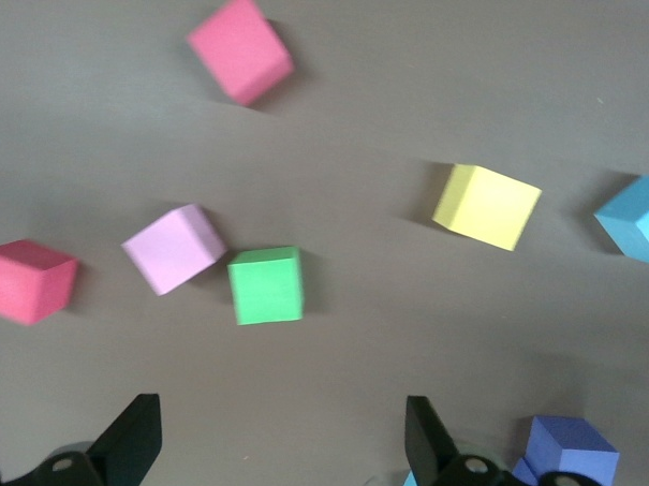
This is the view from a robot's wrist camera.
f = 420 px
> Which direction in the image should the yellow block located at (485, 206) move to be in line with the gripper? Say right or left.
left
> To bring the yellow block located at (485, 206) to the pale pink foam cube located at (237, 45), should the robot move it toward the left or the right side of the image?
left
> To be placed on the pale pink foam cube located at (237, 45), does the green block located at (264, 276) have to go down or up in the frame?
up
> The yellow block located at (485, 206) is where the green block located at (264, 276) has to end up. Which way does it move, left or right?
right
